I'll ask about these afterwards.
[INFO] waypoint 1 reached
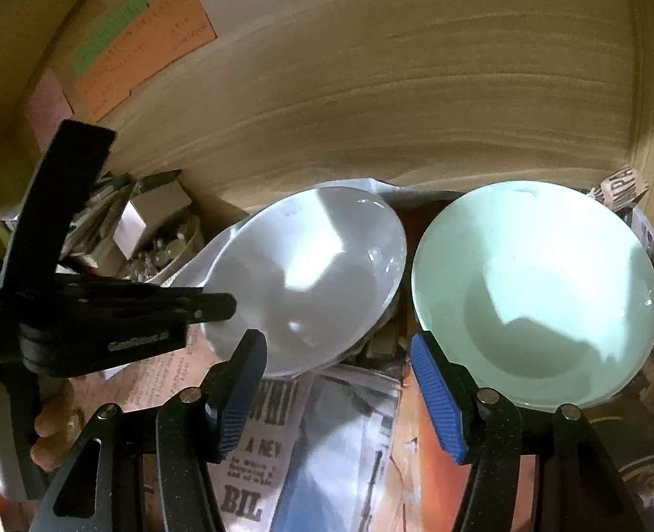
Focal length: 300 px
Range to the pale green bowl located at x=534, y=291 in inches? 6.4 in
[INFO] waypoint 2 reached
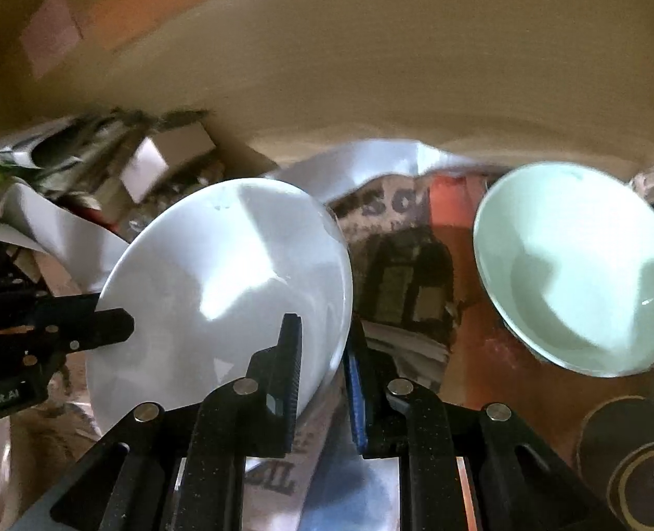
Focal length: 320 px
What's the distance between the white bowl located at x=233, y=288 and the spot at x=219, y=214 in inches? 1.7 in
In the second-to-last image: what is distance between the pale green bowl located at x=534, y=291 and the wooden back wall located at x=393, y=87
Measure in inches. 6.6 in
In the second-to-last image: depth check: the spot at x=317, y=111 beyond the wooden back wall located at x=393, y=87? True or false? True
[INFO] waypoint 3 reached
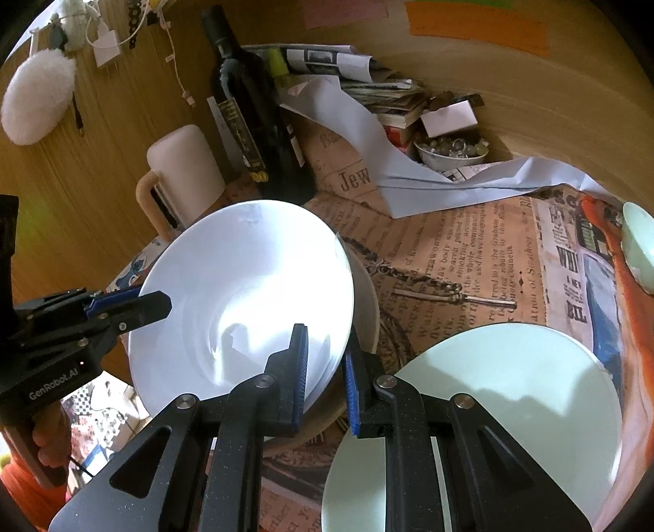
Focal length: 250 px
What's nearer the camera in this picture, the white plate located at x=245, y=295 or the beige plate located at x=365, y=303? The beige plate
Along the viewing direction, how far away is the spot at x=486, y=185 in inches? 10.1 in
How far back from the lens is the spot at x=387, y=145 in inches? 11.3 in
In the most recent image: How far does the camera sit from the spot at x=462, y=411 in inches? 2.4 in
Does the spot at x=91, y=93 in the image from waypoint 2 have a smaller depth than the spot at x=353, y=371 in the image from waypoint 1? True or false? False
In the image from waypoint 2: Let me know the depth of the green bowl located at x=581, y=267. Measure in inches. 6.7 in
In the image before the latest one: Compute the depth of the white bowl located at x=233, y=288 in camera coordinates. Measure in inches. 7.0 in
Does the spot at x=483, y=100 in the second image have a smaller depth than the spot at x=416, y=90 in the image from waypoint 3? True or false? True
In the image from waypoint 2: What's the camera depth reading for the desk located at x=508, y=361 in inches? 6.1 in
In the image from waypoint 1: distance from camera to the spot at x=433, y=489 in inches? 4.4 in
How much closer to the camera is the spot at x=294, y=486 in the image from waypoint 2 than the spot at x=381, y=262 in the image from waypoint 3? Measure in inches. 3.2 in
